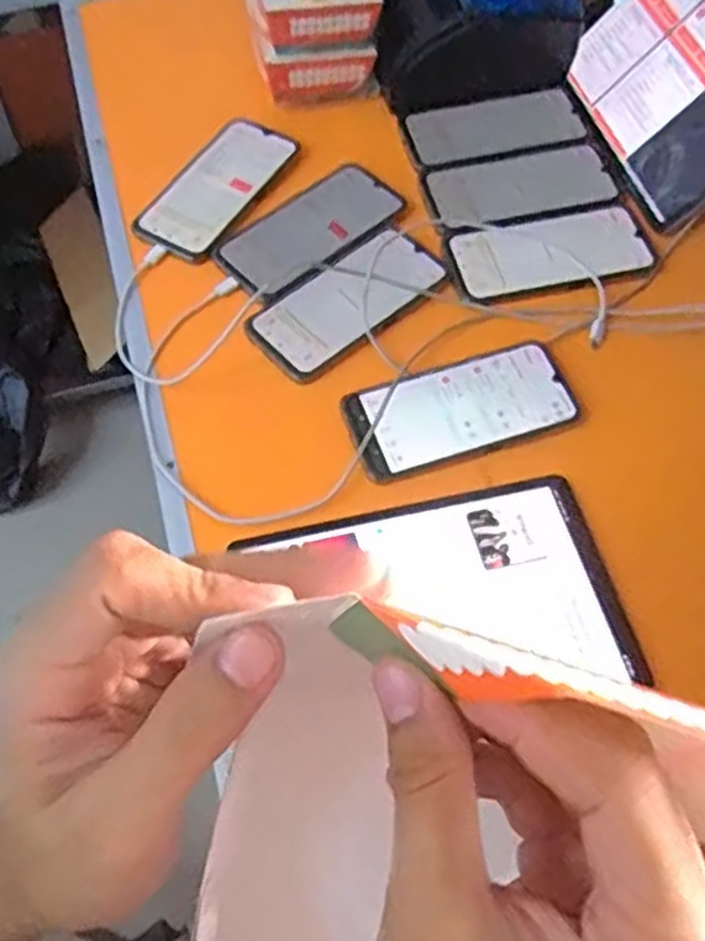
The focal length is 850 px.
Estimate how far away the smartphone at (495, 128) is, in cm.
79.4
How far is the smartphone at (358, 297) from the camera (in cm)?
70.0
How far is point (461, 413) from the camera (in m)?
0.637
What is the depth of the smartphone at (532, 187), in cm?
75.9
